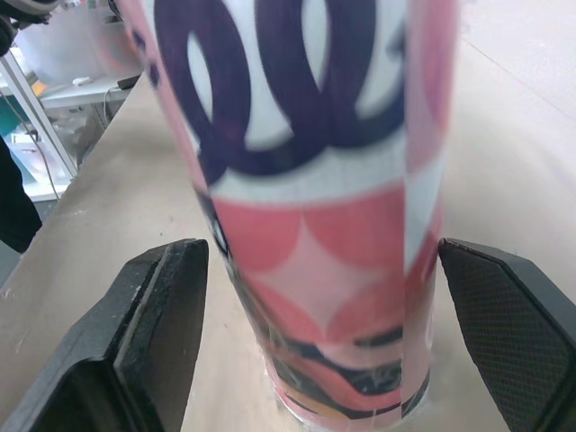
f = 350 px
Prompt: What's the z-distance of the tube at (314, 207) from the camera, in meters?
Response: About 0.062 meters.

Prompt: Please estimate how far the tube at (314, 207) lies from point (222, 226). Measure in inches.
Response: 0.8 inches or so.

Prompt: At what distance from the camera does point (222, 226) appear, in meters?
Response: Looks like 0.072 meters.

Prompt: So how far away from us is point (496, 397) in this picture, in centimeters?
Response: Maybe 7.3 centimeters.

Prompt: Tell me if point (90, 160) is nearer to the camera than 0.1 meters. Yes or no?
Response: no

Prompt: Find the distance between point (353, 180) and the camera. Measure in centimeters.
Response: Around 6.0 centimeters.

